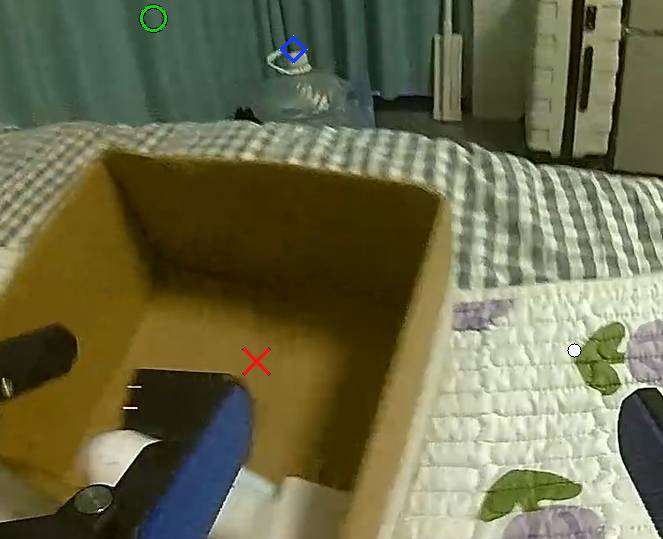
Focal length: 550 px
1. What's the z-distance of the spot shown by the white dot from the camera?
28.6 centimetres.
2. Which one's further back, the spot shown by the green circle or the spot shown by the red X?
The spot shown by the green circle.
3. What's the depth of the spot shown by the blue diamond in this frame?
221.2 centimetres.
